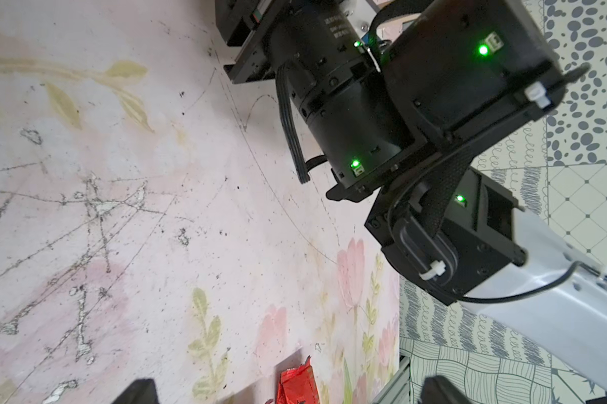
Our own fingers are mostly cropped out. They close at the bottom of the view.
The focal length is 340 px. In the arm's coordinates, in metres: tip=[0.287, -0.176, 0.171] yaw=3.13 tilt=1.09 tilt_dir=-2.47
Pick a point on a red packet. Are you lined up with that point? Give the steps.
Red packet: pixel (297, 398)
Going straight down, the gripper lands at: (48, 327)
Error right in the picture ≈ 0.226 m
Error up in the picture ≈ -0.102 m
Picture right, in the arm's axes = (cos(yaw), sin(yaw)) = (cos(3.13), sin(3.13)) = (-1.000, 0.012)
Picture up, in the arm's axes = (-sin(yaw), cos(yaw)) = (-0.012, -1.000)
Move = error right × picture right + error up × picture up = 0.226 × (-1.000, 0.012) + (-0.102) × (-0.012, -1.000) = (-0.225, 0.105) m
Goal = tip + move = (0.287, -0.176) + (-0.225, 0.105) = (0.062, -0.071) m
Length of the move = √((-0.225)² + 0.105²) = 0.248 m
Lined up (within 0.02 m)? 0.248 ≥ 0.02, so no
